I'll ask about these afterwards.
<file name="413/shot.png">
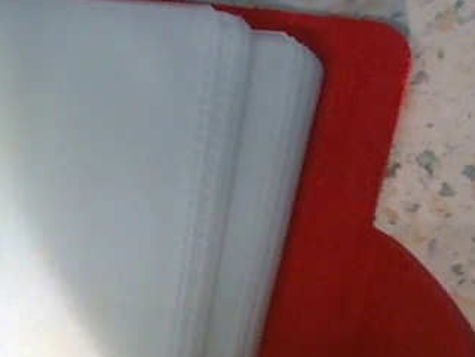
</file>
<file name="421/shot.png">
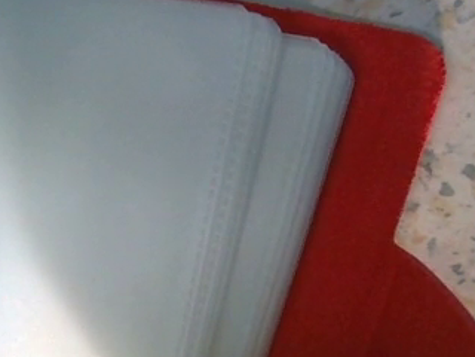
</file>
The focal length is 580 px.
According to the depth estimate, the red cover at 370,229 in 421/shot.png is 88 mm from the camera.
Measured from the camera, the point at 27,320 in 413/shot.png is 93 mm away.
